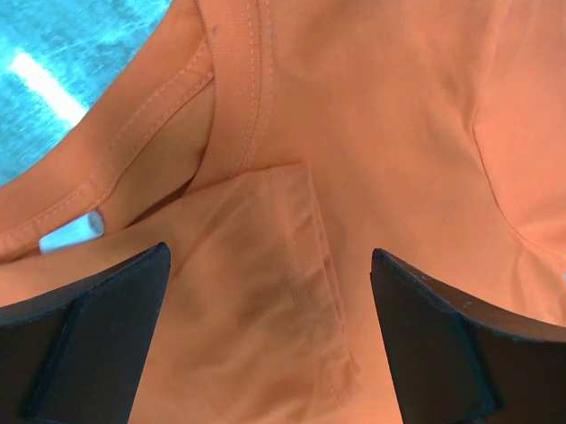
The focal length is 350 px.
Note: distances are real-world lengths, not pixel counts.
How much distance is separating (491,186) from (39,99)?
0.23 m

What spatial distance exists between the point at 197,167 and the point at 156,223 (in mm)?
32

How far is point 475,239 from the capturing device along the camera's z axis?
0.703ft

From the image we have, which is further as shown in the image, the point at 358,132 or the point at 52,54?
the point at 358,132

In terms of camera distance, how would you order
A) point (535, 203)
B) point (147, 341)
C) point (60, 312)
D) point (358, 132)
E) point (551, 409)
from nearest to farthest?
point (551, 409), point (60, 312), point (147, 341), point (358, 132), point (535, 203)

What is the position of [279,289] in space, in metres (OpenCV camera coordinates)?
(-0.002, 0.043, 0.193)

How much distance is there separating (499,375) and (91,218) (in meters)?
0.15

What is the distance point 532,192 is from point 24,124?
0.869 ft

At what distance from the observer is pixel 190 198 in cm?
16.1

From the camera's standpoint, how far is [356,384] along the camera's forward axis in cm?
23.5

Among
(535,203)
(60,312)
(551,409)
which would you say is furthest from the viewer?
(535,203)

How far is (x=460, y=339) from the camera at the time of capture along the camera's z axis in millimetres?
74

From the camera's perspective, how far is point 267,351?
20.7 cm

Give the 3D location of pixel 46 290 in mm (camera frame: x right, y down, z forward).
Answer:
(-108, 36, 159)

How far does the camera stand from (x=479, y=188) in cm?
20.2

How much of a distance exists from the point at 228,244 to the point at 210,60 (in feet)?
0.28

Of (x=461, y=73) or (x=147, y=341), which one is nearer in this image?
(x=147, y=341)

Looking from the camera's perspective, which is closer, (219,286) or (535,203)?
(219,286)

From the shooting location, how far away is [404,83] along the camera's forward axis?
6.57 inches

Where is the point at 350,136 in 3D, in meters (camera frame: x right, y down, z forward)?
(0.033, -0.036, 0.170)

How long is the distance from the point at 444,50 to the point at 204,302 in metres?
0.17

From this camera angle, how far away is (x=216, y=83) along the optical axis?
5.76 inches

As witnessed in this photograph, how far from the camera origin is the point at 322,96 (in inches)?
6.28
